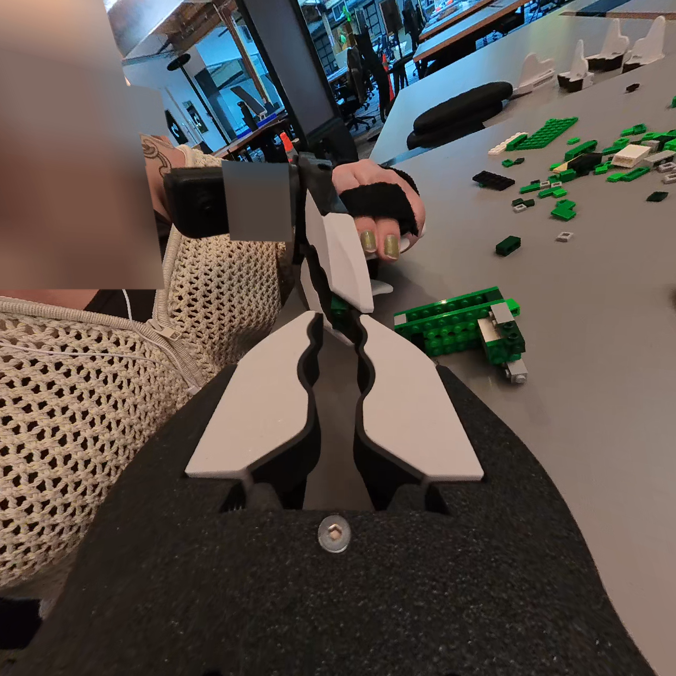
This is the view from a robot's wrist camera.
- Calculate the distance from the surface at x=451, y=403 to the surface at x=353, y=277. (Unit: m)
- 0.076 m
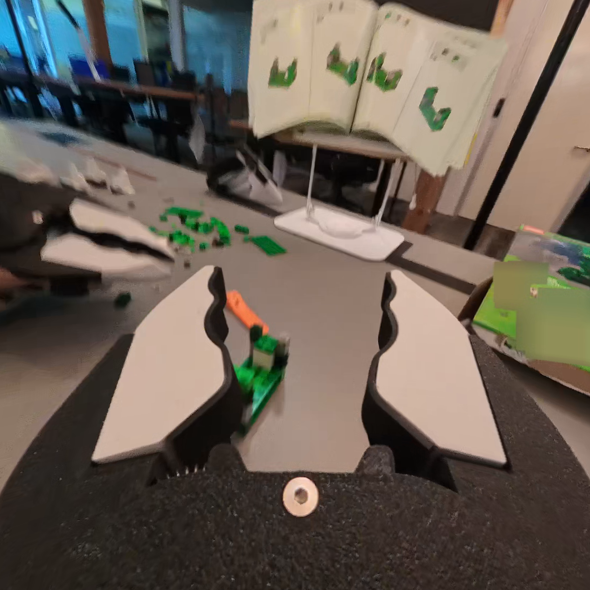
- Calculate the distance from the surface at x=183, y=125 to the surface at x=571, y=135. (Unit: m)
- 3.852 m
